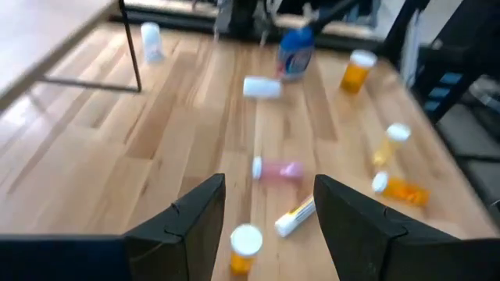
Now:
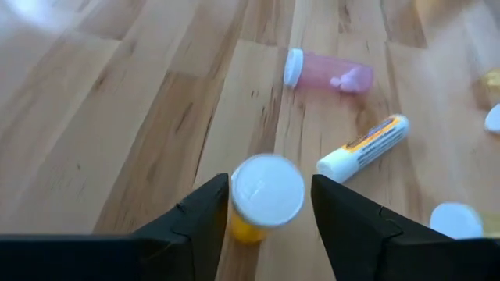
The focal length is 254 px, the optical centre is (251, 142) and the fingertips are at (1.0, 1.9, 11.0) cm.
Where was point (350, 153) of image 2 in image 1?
[291, 215]
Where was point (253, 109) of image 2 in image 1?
[236, 194]
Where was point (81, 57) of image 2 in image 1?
[131, 174]
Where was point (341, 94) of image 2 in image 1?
[287, 179]
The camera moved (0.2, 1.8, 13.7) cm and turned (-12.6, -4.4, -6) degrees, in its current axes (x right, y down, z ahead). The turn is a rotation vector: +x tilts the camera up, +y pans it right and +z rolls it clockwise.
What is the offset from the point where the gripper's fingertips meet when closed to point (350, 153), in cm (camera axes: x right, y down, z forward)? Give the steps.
Match in image 1: (291, 215)
Lens distortion: small
Without the rotation = (291, 215) rotated by (12.6, 4.4, 6) degrees = (305, 163)
Disparity in x = 305 - 350 = -45 px
Pixels from centre = 305 - 251 = 54 px
Depth = (focal length * move right - pixels from centre * move ahead) / disparity = (254 * 0.2 - 54 * 13.7) / (-45) = (50.8 - 739.8) / (-45) = -689 / (-45) = 15.3 cm
Right of the camera = (x - centre x) * depth / focal length = (350 - 251) * 15.3 / 254 = 6.0 cm
Down from the camera = (y - centre y) * depth / focal length = (153 - 142) * 15.3 / 254 = 0.7 cm
From the fingertips = (right, down, depth) - fingertips = (6.0, 0.7, 15.3) - (1.0, 1.9, 11.0) = (5.0, -1.2, 4.3) cm
Between the fingers? no
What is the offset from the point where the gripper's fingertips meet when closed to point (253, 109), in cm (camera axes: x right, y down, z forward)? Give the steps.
Match in image 1: (236, 194)
Lens distortion: small
Without the rotation = (236, 194) rotated by (12.6, 4.4, 6) degrees = (253, 137)
Disparity in y = 137 - 109 = 28 px
Pixels from centre = 137 - 142 = -5 px
Depth = (focal length * move down - pixels from centre * move ahead) / disparity = (254 * 1.8 - (-5) * 13.7) / 28 = (457.2 - (-68.5)) / 28 = 525.7 / 28 = 18.8 cm
Right of the camera = (x - centre x) * depth / focal length = (253 - 251) * 18.8 / 254 = 0.1 cm
Down from the camera = (y - centre y) * depth / focal length = (109 - 142) * 18.8 / 254 = -2.4 cm
From the fingertips = (right, down, depth) - fingertips = (0.1, -2.4, 18.8) - (1.0, 1.9, 11.0) = (-0.9, -4.3, 7.8) cm
Between the fingers? no
